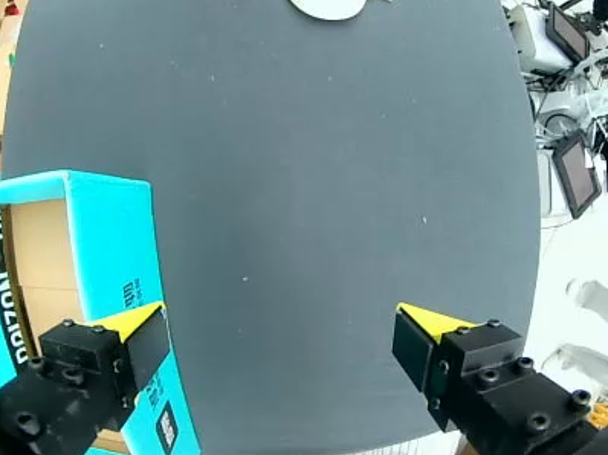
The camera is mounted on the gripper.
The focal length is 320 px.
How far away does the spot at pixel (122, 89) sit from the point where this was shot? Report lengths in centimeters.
I'd estimate 28.1 centimeters.

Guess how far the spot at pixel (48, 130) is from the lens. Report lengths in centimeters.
It's 27.6 centimeters away.

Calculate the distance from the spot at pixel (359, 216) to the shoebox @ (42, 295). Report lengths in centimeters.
About 38.5 centimeters apart.

